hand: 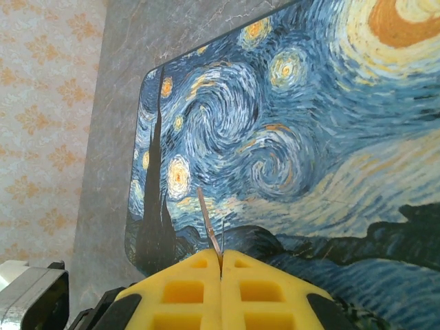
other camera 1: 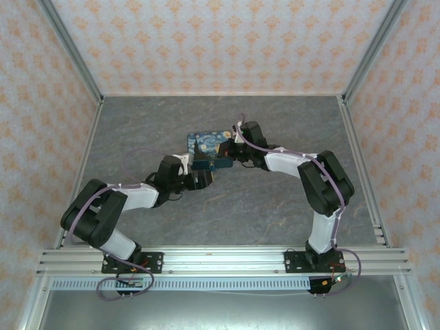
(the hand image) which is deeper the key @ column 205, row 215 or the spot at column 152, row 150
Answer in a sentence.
As for the key @ column 205, row 215 and the spot at column 152, row 150, the farther away is the spot at column 152, row 150.
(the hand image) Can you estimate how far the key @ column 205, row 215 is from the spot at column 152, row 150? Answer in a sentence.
From the spot at column 152, row 150 to the key @ column 205, row 215 it is 6.6 cm.
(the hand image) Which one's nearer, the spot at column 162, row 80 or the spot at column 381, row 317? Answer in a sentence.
The nearer to the camera, of the spot at column 162, row 80 and the spot at column 381, row 317, is the spot at column 381, row 317.
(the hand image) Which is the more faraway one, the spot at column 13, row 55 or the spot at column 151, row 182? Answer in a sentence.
For the spot at column 13, row 55 versus the spot at column 151, row 182, the deeper object is the spot at column 13, row 55.
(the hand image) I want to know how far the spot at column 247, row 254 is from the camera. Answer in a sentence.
From the lens, the spot at column 247, row 254 is about 9.8 cm away.
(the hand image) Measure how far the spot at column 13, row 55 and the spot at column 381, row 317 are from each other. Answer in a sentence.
A string stretched from the spot at column 13, row 55 to the spot at column 381, row 317 would measure 66.7 cm.
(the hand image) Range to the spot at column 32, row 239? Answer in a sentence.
The estimated depth of the spot at column 32, row 239 from the camera is 56.0 cm.
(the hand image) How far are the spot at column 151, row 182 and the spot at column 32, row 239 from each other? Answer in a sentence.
The vector from the spot at column 151, row 182 to the spot at column 32, row 239 has a length of 55.7 cm.
